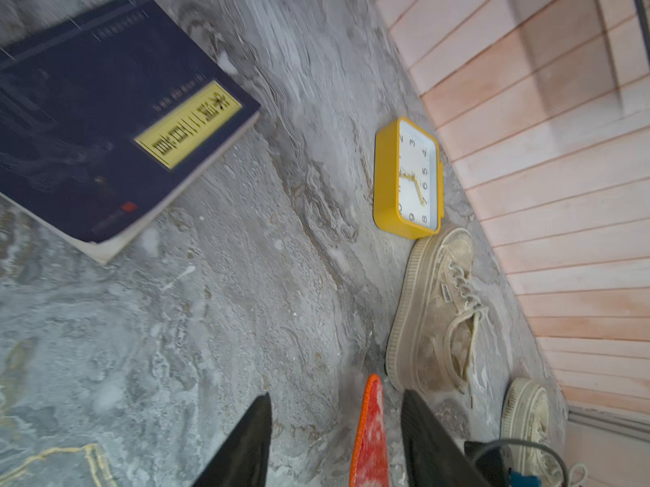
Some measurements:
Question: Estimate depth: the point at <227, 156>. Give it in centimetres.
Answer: Around 27.3 cm

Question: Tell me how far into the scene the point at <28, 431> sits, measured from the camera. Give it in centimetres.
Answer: Around 17.5 cm

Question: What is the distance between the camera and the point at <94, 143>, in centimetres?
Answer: Around 20.2 cm

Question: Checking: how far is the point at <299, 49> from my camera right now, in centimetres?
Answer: Around 34.5 cm

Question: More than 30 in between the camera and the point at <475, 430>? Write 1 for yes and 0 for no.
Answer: 0

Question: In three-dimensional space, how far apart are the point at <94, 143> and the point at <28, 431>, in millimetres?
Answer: Around 179 mm

